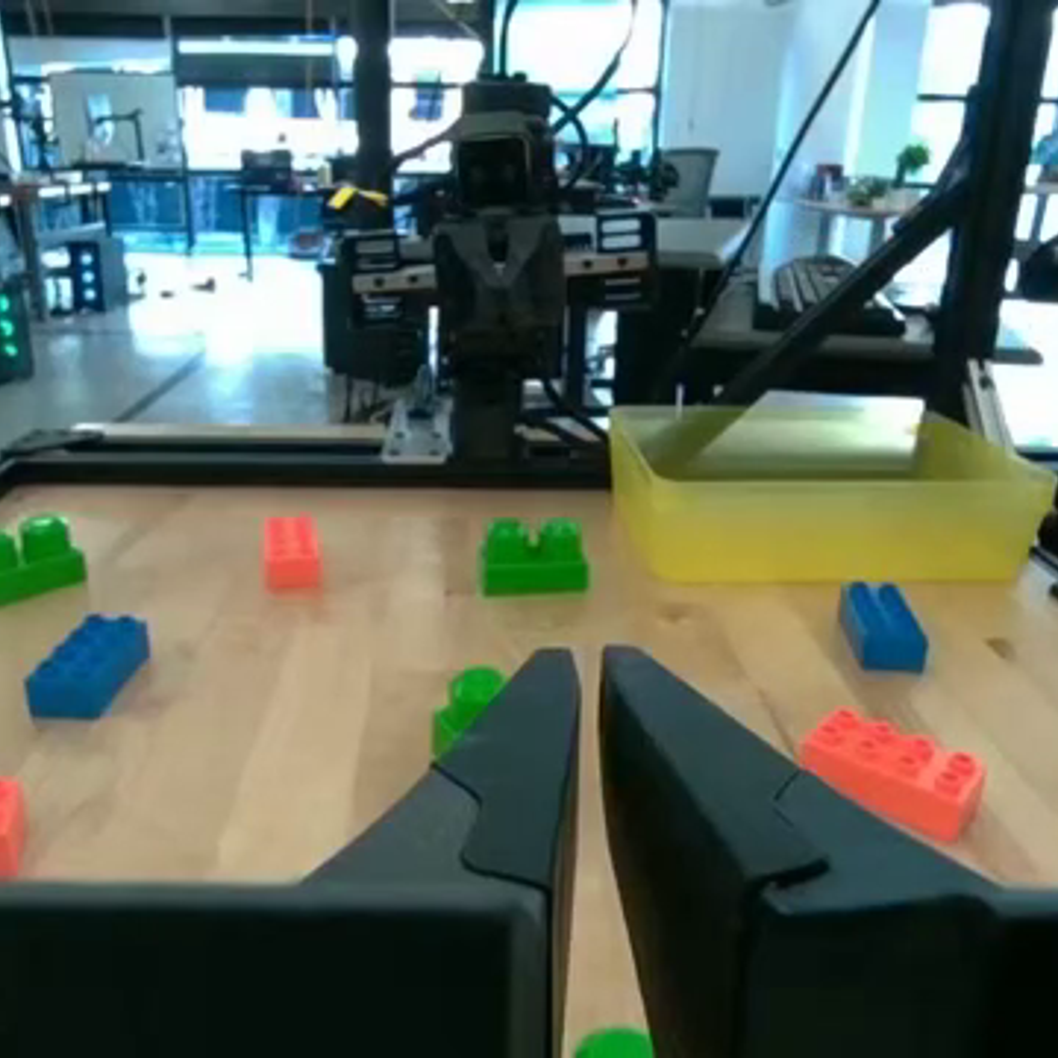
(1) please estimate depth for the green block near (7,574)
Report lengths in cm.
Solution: 53.4 centimetres
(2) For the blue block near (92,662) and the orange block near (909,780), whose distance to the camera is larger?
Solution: the blue block
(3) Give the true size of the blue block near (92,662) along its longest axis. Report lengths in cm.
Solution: 6.4 centimetres
